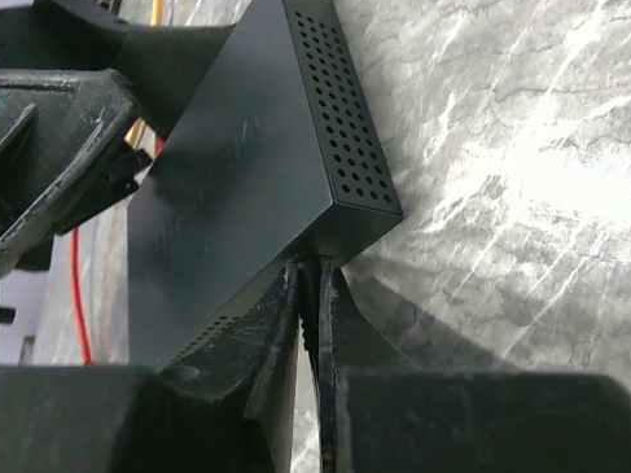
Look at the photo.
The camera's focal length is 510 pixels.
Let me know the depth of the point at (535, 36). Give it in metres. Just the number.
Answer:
0.113
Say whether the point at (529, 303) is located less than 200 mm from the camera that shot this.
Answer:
yes
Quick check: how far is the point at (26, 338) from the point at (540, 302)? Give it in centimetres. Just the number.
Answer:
71.4
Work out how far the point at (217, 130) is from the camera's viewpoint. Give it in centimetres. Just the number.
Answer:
18.7
